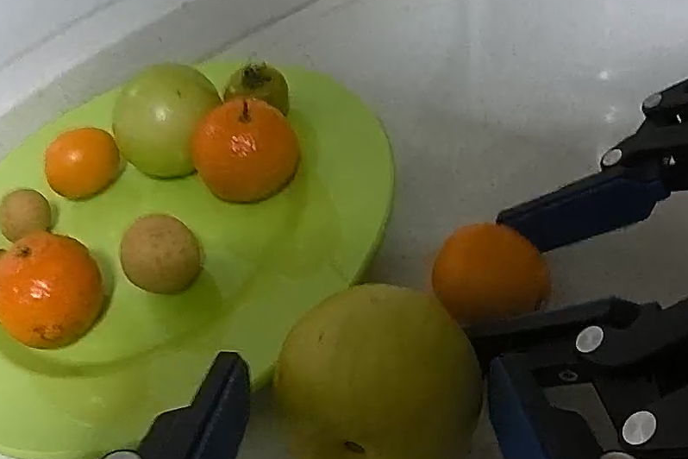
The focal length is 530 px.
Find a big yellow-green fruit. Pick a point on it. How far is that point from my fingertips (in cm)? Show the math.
Where the fingertips would meet: pixel (367, 366), depth ≈ 13.1 cm
Big yellow-green fruit: pixel (378, 386), depth ≈ 10.2 cm
Ahead = object depth − fingertip depth = 10.2 − 13.1 = -2.9 cm
Right of the fingertips ≈ 0.2 cm
Down from the fingertips ≈ -0.3 cm
Distance = √(ahead² + right² + down²) = √((-2.9)² + 0.2² + (-0.3)²) = 2.9 cm
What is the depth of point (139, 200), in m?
0.217
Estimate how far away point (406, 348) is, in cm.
10.6
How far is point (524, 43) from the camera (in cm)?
29.3
